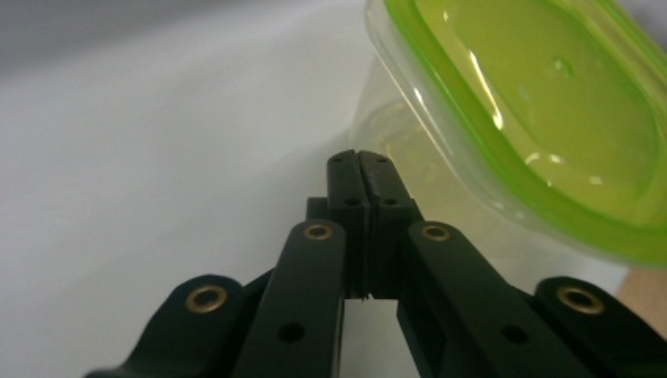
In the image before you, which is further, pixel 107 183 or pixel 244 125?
pixel 244 125

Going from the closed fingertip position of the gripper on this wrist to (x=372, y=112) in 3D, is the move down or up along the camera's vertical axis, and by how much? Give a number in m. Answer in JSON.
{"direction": "up", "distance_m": 0.035}

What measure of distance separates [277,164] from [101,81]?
6.7cm

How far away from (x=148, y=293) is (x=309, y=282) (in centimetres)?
6.0

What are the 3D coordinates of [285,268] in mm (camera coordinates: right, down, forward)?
(-9, 15, 66)

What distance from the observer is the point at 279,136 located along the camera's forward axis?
0.419 feet

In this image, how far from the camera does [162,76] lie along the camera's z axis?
12.4 cm

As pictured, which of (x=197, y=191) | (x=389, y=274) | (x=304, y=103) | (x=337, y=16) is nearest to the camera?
(x=389, y=274)

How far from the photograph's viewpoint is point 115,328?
0.296ft

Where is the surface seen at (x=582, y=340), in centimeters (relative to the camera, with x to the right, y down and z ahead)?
(3.8, 2.3, 5.2)

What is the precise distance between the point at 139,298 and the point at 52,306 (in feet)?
0.07

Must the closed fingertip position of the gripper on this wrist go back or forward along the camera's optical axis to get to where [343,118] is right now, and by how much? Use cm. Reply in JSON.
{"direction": "forward", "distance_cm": 2.5}

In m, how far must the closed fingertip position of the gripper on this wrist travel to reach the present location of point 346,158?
0.01

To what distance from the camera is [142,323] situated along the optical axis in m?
0.09

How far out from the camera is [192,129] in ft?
0.39

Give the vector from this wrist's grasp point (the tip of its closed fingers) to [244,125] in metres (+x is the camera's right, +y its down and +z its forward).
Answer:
(-0.043, -0.025, 0.014)

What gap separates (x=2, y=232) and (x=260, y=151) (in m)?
0.07

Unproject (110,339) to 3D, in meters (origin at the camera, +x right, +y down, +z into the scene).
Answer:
(-0.059, 0.040, 0.089)

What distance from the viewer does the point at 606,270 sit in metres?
0.16

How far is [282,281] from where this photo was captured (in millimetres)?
62

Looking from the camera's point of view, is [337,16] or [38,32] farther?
[337,16]

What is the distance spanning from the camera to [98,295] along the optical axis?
3.62 inches

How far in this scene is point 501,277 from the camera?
0.06 metres

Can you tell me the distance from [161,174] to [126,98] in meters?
0.03

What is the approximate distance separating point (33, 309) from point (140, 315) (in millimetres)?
25

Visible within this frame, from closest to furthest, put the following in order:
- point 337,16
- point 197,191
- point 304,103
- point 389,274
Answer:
point 389,274 → point 197,191 → point 304,103 → point 337,16

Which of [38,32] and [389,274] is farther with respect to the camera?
[38,32]
